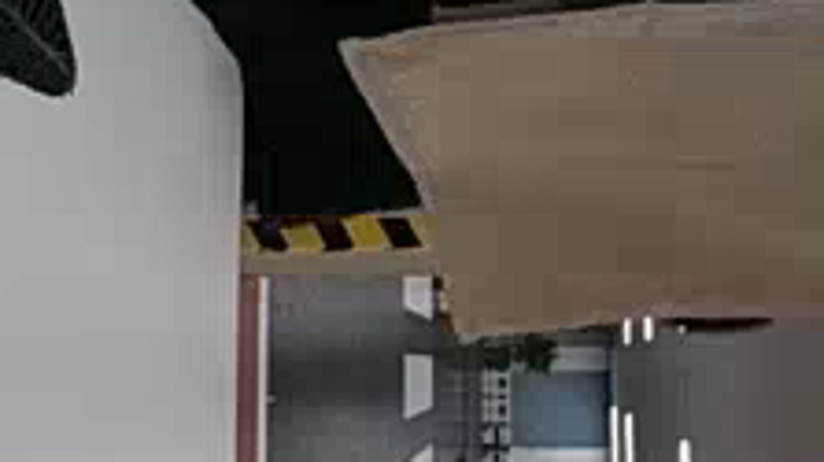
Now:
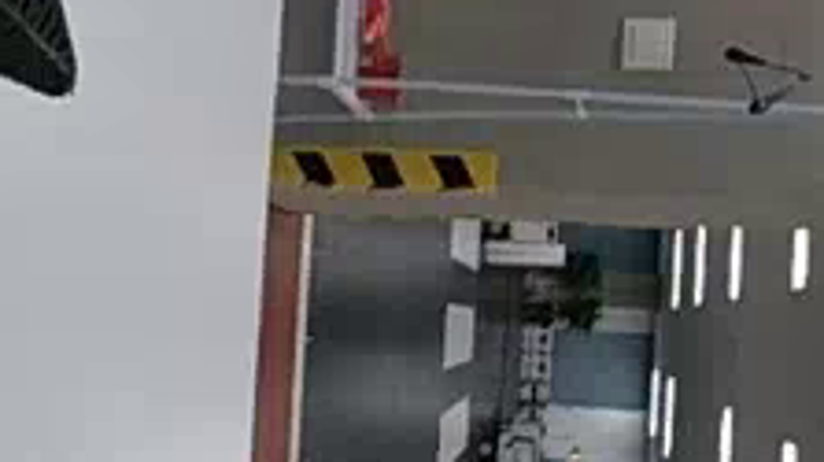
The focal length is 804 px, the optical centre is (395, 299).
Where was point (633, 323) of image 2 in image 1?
[589, 361]
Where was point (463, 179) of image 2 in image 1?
[410, 239]
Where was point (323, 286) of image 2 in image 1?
[281, 345]
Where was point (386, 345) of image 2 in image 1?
[346, 400]
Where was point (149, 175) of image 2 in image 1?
[142, 284]
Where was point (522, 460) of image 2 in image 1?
out of view
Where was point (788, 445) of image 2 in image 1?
out of view
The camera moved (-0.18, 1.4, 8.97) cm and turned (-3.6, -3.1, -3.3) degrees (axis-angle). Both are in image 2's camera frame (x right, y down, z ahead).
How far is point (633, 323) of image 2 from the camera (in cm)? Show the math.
Same point in image 1: (589, 361)
Lens distortion: small
Corrected for the turn = (589, 361) rotated by (3.6, 3.1, 3.3) degrees = (632, 323)
Shift in x = 632 - 633 = -1 px, too small to triangulate
Estimated depth: about 1324.0 cm
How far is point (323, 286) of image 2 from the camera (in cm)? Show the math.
Same point in image 1: (281, 345)
Lens distortion: small
Corrected for the turn = (281, 345) rotated by (3.6, 3.1, 3.3) degrees = (324, 289)
Shift in y = 289 - 286 = 3 px, too small to triangulate
Estimated depth: about 349.7 cm
